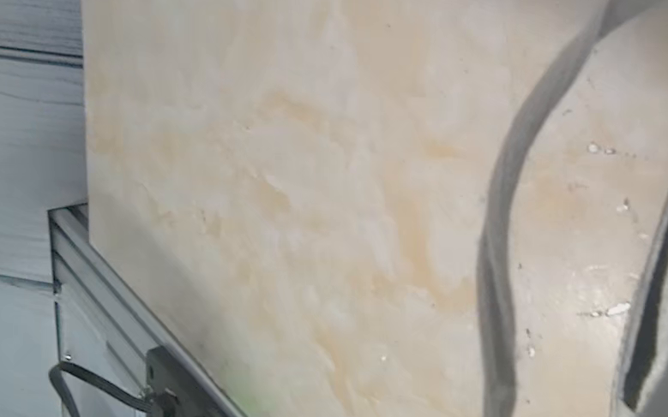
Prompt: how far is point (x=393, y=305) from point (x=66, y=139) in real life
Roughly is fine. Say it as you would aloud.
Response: forty-two centimetres

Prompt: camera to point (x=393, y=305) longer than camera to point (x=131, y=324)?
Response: no

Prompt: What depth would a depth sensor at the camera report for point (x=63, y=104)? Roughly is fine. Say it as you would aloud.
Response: fifty-eight centimetres

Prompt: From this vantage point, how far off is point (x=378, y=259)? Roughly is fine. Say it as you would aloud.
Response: twenty-seven centimetres

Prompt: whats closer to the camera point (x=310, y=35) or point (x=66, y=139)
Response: point (x=310, y=35)

